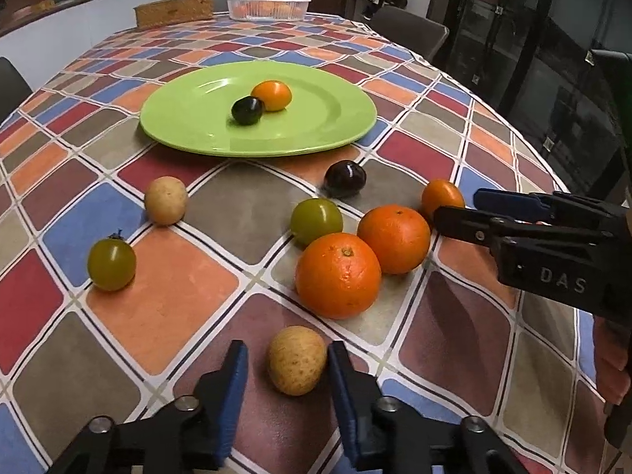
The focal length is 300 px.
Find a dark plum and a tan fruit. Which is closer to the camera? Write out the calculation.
Dark plum: pixel (344, 179), depth: about 17.8 cm
Tan fruit: pixel (297, 367), depth: about 10.9 cm
Comparison: 10.9 < 17.8
Answer: tan fruit
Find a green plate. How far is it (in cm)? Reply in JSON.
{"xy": [318, 135], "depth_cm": 21.0}
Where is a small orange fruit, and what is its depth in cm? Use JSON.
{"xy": [272, 95], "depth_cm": 22.7}
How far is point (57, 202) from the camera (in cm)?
17.8
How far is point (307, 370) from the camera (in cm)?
11.0
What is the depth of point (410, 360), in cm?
13.4
